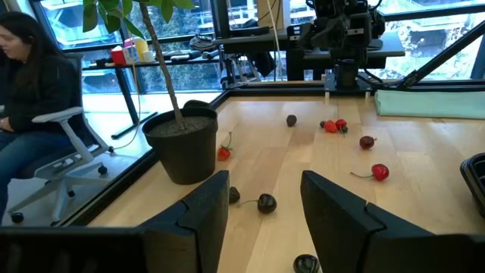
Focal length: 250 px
- Tell me if the gripper is on the right or left side of the strawberry at (330, 127) as shown in the photo.
[A] left [B] right
- [A]
- Using the strawberry at (330, 127) as the baseline, is the dark cherry at (267, 201) farther from the camera or closer to it?
[A] farther [B] closer
- [B]
- The strawberry at (330, 127) won't move. To reach it, does the dark cherry at (267, 201) go up or down in the image?
[A] up [B] down
- [A]
